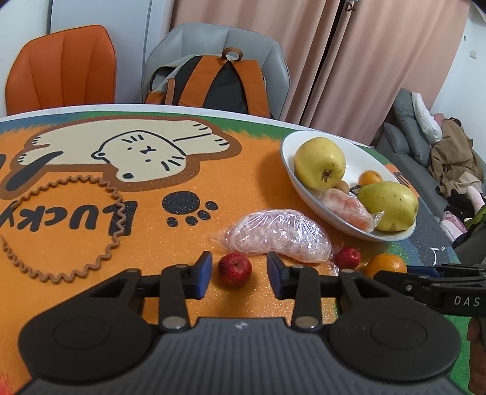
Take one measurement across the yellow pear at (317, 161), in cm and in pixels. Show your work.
Physical size ≈ 5.7 cm
Edges: (301, 145), (338, 182)
Size in pixels = sqrt((338 - 301)^2 + (182 - 145)^2) = 52 px
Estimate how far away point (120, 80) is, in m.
0.763
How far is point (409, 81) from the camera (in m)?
1.405
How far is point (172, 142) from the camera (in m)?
0.287
